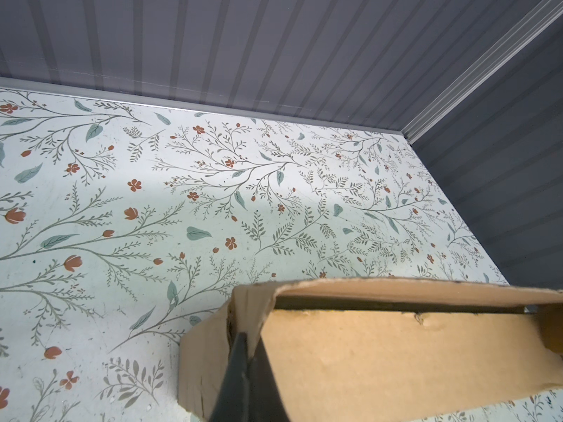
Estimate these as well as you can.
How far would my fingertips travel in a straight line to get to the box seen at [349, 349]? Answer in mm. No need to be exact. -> 62 millimeters
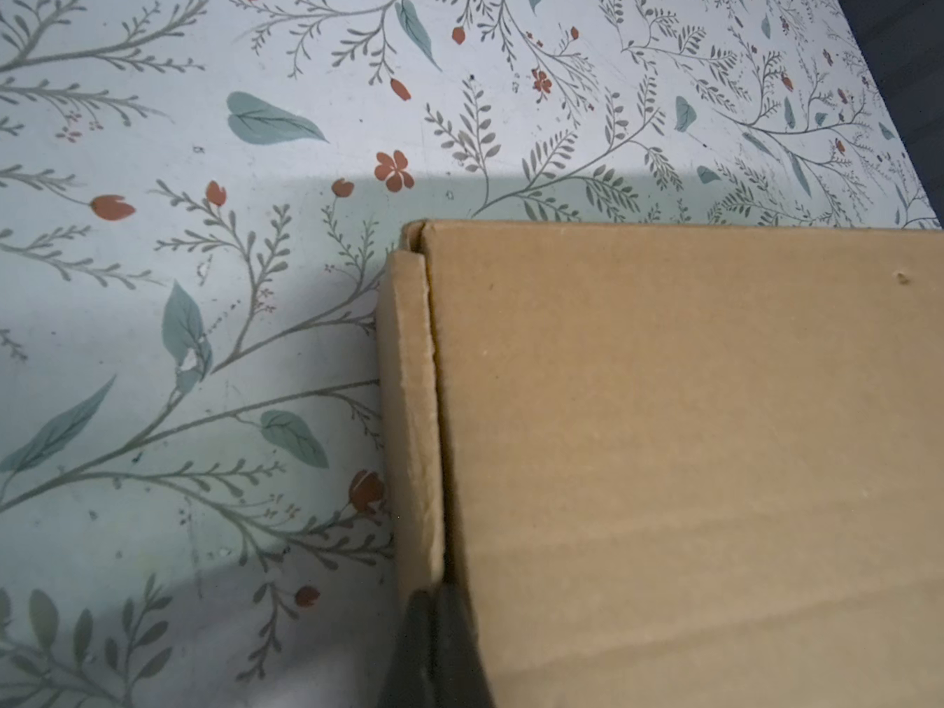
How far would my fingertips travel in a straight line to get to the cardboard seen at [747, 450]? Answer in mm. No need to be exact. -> 90 millimeters
